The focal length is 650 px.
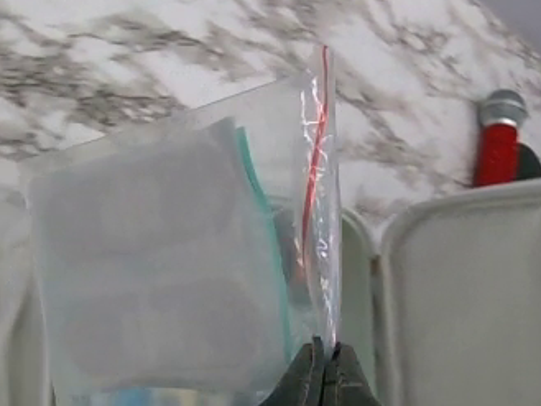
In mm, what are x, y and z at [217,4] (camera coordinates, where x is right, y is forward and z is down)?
(-37, 511, -148)

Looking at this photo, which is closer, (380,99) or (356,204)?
(356,204)

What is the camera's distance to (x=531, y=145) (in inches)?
30.99

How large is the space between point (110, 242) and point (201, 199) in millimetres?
32

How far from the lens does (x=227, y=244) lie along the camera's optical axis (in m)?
0.146

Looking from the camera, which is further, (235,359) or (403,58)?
(403,58)

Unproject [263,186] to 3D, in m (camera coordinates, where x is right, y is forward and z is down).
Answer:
(-0.001, 0.139, -0.003)

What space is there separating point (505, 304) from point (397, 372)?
88 millimetres

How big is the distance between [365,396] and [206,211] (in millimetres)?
64

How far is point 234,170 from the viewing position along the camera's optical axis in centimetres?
14.3

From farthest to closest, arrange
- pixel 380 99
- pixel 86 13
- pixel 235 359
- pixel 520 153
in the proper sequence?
pixel 520 153 > pixel 380 99 > pixel 86 13 > pixel 235 359

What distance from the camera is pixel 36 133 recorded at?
1.337 feet

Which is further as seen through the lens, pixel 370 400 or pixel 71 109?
pixel 71 109

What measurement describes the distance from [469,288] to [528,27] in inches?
20.65

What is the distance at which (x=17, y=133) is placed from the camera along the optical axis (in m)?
0.400

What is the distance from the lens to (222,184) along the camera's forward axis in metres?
0.146

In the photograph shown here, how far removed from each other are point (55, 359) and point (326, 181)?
0.313 ft

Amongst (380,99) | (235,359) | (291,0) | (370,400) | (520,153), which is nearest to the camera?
(370,400)

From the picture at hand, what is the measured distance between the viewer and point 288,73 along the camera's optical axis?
543 mm

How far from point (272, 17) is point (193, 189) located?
1.377ft

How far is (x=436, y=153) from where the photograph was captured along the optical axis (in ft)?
2.148

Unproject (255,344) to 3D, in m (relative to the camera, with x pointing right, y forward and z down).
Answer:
(-0.003, 0.146, 0.032)

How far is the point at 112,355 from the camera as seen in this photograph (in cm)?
16.9
